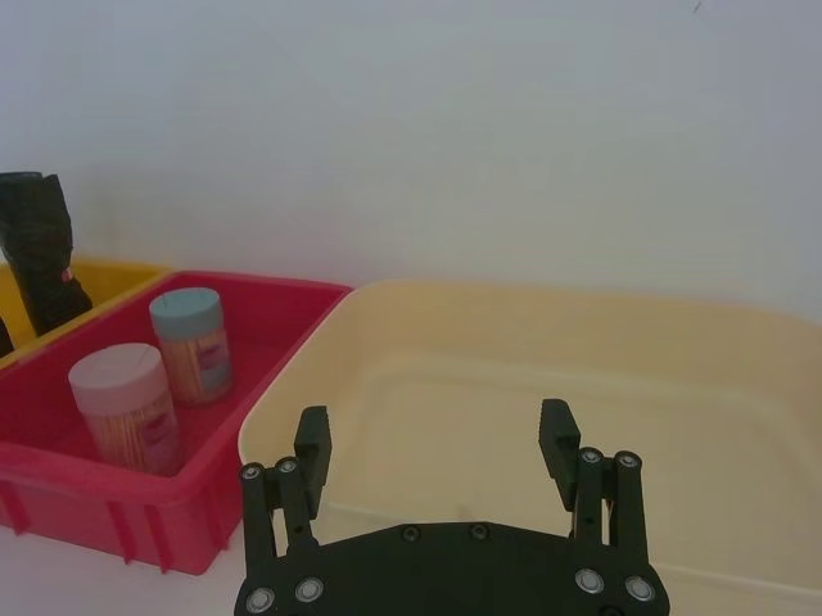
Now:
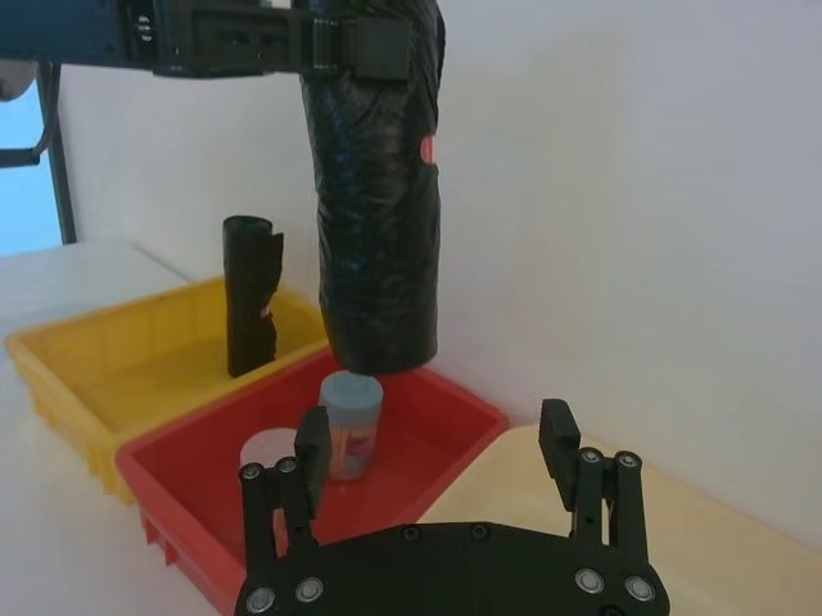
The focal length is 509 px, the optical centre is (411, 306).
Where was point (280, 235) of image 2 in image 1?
[53, 176]
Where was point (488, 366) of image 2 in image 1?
[319, 253]
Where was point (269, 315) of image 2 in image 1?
[73, 280]
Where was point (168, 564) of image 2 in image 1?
[21, 530]
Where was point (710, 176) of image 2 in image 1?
out of view
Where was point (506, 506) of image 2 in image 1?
[375, 369]
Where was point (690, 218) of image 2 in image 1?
[439, 42]
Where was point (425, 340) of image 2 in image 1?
moved
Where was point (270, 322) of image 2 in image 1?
[77, 287]
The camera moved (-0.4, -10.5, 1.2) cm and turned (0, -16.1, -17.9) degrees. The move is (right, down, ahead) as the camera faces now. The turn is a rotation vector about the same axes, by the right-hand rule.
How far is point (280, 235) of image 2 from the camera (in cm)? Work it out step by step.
Same point in image 1: (53, 176)
Lens distortion: small
Without the rotation = (53, 176) rotated by (0, 16.1, 17.9) degrees = (281, 122)
Parallax in y = 122 - 235 = -113 px
Pixels from centre = 122 - 306 = -184 px
Depth = (focal length * move down - pixels from centre * move ahead) / parallax = (509 * (-10.5) - (-184) * 1.2) / (-113) = (-5344.5 - (-220.8)) / (-113) = -5123.7 / (-113) = 45.3 cm
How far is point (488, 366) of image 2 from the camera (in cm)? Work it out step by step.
Same point in image 1: (319, 253)
Lens distortion: small
Without the rotation = (319, 253) rotated by (0, 16.1, 17.9) degrees = (482, 250)
Parallax in y = 250 - 366 = -116 px
Pixels from centre = 250 - 306 = -56 px
Depth = (focal length * move down - pixels from centre * move ahead) / parallax = (509 * (-10.5) - (-56) * 1.2) / (-116) = (-5344.5 - (-67.2)) / (-116) = -5277.3 / (-116) = 45.5 cm
